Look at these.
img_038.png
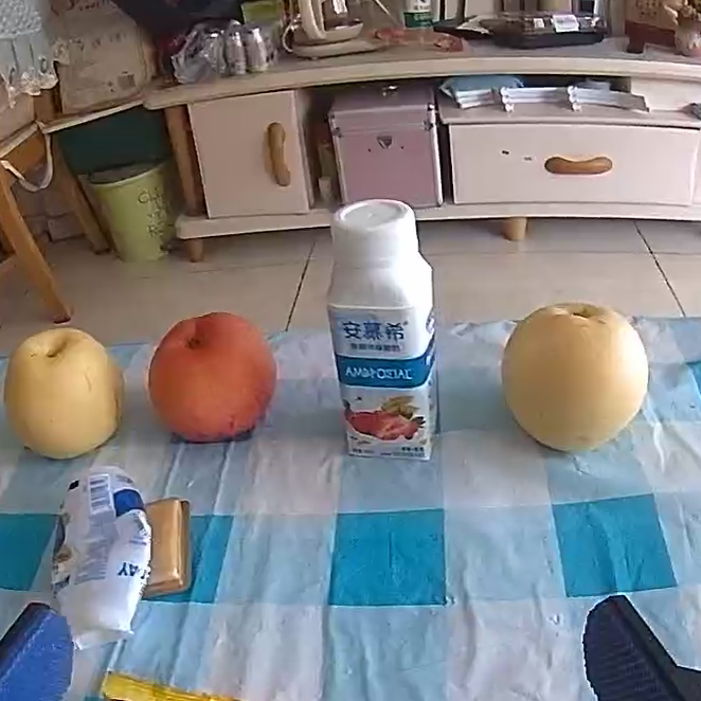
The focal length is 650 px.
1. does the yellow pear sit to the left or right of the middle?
Left
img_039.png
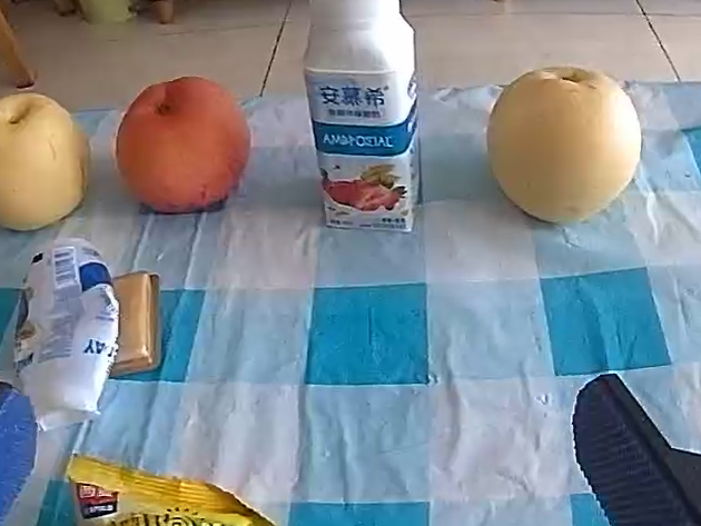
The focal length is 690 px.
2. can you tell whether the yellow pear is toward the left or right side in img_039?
Left
